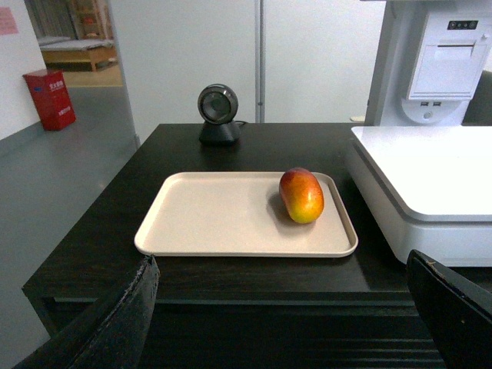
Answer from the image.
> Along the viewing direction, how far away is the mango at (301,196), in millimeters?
~441 mm
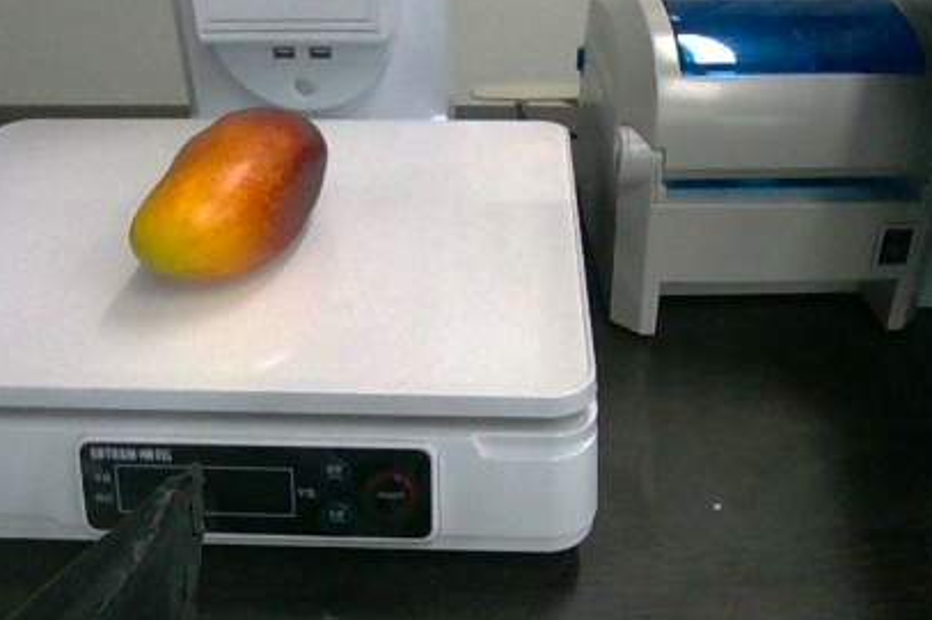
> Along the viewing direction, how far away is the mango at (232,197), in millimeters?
~377 mm
